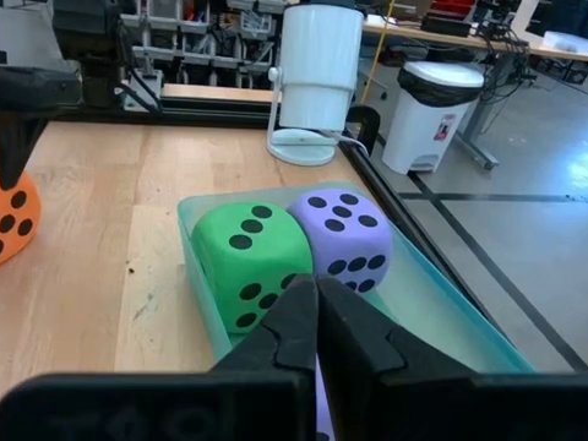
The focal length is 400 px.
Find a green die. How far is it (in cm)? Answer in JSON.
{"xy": [251, 246], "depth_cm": 29.3}
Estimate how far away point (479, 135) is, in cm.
300.6
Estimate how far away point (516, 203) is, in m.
2.268
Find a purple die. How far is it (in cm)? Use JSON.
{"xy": [341, 219], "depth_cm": 33.3}
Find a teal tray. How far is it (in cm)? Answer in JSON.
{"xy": [414, 295], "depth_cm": 38.9}
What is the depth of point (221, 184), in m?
0.508
